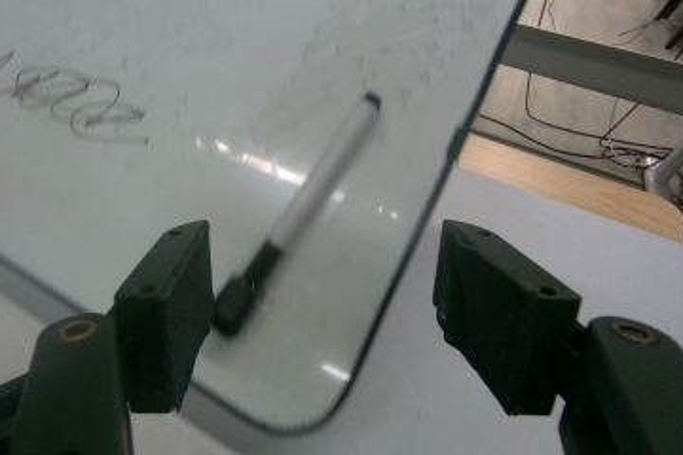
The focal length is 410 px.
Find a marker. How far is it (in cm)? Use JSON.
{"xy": [241, 291], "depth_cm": 17.3}
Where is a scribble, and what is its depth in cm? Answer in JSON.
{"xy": [50, 86], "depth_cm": 23.3}
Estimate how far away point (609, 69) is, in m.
1.41
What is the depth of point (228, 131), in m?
0.20
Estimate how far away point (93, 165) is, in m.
0.22
